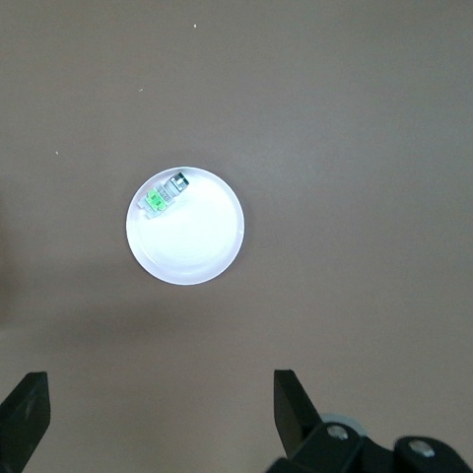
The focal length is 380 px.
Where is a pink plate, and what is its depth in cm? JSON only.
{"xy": [194, 241], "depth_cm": 61.2}
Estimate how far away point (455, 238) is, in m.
0.599
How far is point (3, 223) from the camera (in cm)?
62.6
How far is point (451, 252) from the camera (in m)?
0.601
